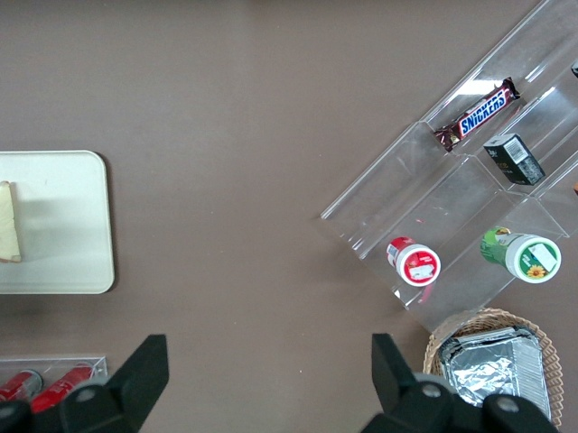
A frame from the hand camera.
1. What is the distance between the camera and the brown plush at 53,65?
I can't spot any brown plush.
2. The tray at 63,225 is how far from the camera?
62.8 centimeters
